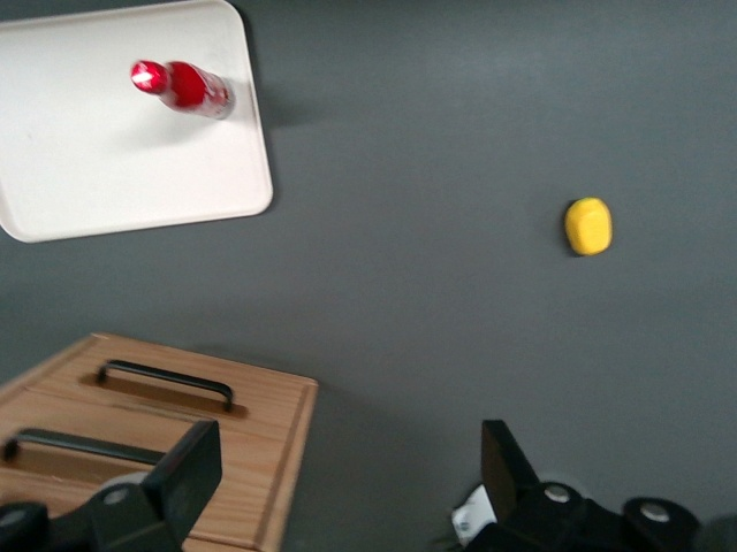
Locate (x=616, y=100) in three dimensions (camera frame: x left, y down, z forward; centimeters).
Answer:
(-31.9, -23.2, 57.9)

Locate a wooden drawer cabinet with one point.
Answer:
[162, 443]

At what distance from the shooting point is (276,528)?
1.317ft

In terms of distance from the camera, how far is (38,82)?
0.557 m

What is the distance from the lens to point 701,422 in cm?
72.1

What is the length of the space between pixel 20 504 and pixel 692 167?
2.467 ft

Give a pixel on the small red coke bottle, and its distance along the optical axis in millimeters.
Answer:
(182, 86), 435 millimeters

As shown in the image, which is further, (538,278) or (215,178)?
(538,278)

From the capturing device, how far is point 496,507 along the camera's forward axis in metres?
0.118

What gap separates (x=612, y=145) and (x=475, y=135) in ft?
0.616

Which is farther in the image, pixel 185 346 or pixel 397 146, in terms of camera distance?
pixel 185 346

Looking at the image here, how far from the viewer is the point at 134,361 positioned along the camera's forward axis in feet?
1.965

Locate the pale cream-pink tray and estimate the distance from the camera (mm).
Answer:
(103, 161), 586 mm

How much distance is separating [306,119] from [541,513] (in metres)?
0.564

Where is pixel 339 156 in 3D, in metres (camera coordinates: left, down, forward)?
(0.046, -0.160, 0.592)

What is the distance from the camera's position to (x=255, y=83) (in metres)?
0.564

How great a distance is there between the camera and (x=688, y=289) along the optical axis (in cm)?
65.5

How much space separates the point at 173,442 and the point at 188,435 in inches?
16.00

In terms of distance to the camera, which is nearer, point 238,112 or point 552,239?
point 238,112

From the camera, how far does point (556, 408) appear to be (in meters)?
0.707
